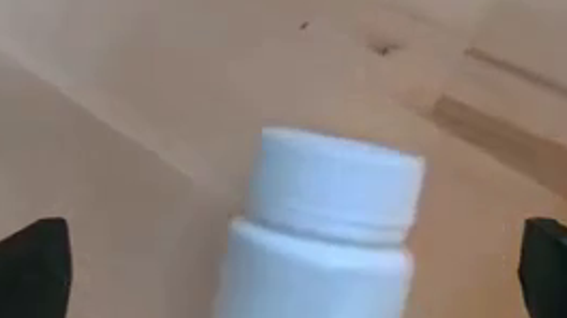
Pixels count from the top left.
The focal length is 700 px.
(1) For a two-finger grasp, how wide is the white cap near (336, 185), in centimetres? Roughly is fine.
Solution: That'd be about 2 centimetres.
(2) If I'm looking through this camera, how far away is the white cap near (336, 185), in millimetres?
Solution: I'd estimate 134 millimetres.
